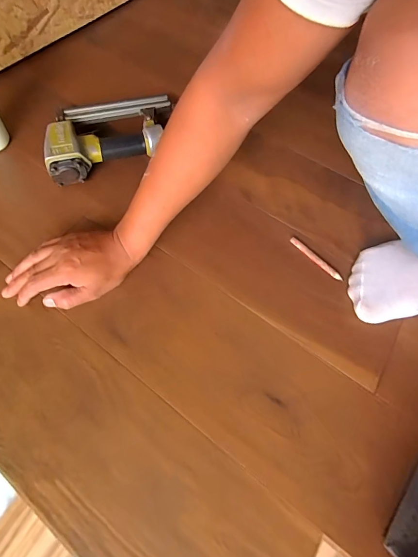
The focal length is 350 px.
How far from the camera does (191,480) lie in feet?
1.352

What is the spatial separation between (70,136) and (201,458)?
18.65 inches

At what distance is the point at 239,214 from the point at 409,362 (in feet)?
0.961

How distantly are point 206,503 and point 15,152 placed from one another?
0.579 meters

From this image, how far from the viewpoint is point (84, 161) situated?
0.512 metres

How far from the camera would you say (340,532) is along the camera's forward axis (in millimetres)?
411

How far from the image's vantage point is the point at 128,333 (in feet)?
1.527

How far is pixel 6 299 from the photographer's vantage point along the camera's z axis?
0.459 m

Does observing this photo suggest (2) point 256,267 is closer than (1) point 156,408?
No

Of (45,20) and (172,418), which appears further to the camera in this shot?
(45,20)

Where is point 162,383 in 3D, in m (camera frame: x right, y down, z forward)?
(-0.059, 0.115, 0.446)

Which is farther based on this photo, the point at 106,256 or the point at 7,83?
the point at 7,83

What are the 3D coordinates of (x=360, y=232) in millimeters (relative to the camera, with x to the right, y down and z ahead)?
(232, -82, 559)

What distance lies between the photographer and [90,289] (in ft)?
1.449

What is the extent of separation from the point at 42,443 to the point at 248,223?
377 millimetres

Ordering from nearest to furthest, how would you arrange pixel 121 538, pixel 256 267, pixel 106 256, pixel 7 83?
1. pixel 121 538
2. pixel 106 256
3. pixel 256 267
4. pixel 7 83

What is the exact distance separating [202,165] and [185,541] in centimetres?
37.6

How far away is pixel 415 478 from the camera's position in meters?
0.436

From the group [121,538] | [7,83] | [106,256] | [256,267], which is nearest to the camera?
[121,538]

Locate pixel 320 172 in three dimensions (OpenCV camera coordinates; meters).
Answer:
(0.191, -0.195, 0.599)

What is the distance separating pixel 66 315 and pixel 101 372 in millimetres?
87

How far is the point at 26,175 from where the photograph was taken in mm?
546

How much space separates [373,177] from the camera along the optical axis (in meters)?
0.249
